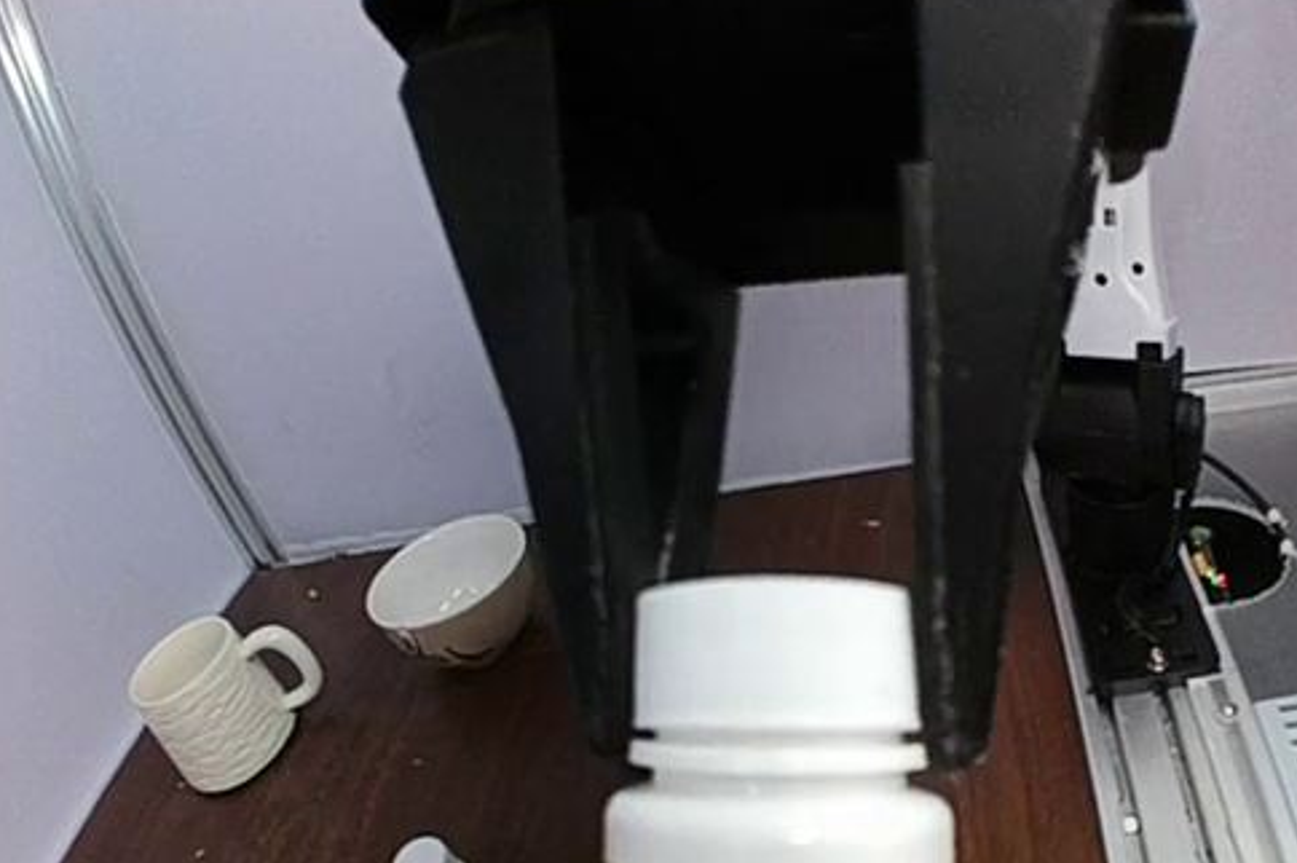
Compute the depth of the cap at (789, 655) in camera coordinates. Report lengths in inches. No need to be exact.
3 inches

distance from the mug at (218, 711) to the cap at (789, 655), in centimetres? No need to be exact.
58 centimetres

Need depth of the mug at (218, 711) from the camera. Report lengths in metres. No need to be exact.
0.51 metres

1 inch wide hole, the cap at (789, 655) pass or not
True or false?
true

